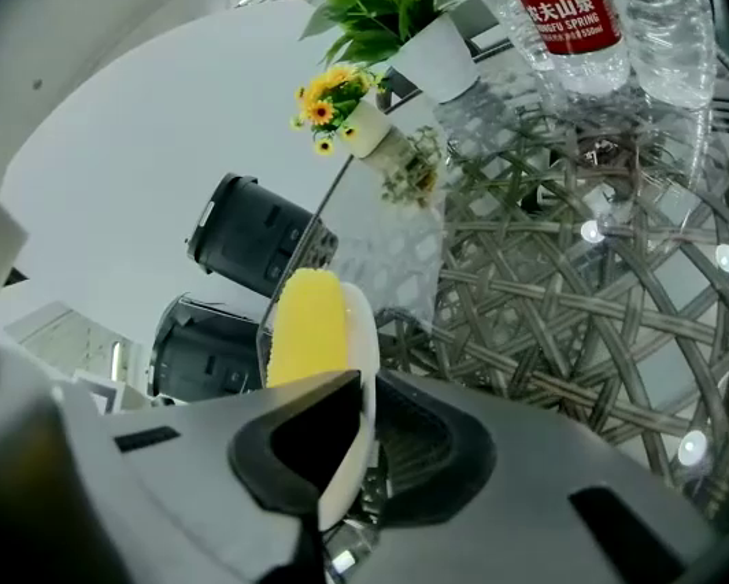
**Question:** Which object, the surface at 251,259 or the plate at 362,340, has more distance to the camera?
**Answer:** the surface at 251,259

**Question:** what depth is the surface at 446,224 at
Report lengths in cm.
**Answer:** roughly 16.1 cm

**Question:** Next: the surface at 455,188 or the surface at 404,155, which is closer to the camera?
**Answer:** the surface at 455,188

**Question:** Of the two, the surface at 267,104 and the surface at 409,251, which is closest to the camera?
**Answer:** the surface at 409,251

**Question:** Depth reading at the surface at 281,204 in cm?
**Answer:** roughly 104.8 cm

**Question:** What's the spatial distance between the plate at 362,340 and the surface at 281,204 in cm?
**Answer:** roughly 115.3 cm

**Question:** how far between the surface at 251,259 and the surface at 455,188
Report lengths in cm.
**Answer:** roughly 112.0 cm

